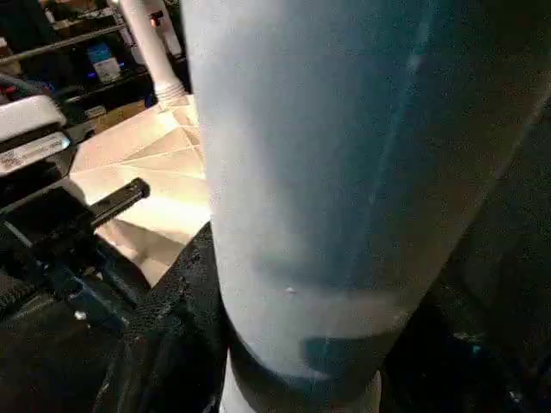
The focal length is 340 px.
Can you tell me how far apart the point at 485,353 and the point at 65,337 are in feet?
0.658

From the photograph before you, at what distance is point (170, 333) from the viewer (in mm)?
62

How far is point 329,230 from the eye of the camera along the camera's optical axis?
0.160 feet

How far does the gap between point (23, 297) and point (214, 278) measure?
207mm

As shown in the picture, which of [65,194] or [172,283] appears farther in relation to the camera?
[65,194]

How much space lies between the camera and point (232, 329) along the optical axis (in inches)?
2.87

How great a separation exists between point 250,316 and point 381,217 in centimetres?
3.4

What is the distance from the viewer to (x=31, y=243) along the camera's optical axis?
0.636 feet

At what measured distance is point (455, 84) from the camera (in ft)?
0.120

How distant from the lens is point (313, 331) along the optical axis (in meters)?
0.062

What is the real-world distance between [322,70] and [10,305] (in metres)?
0.258

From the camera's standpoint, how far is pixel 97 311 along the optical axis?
0.193 metres

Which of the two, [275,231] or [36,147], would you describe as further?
[36,147]

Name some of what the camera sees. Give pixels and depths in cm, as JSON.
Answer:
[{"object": "leg", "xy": [344, 171], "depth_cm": 4.3}]

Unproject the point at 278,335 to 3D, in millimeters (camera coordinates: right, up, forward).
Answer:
(1, -24, 65)

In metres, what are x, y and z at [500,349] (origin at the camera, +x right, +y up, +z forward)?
(0.041, -0.025, 0.060)

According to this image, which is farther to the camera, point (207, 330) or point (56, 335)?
point (56, 335)

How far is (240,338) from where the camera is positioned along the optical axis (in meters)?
0.072
